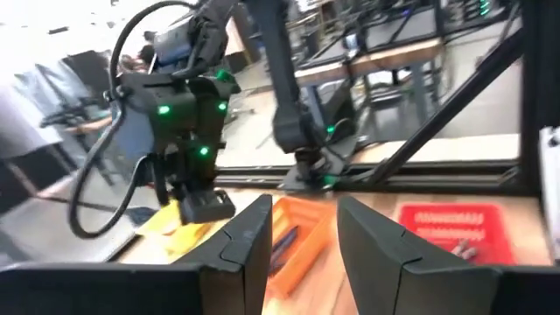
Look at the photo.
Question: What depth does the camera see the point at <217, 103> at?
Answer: 0.322 m

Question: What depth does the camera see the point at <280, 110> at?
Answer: 0.530 m

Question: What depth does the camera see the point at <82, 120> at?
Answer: 3.299 m

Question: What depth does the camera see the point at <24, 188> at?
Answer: 3.745 m

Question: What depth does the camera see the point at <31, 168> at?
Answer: 3.812 m

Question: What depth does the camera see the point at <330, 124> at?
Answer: 1.875 m

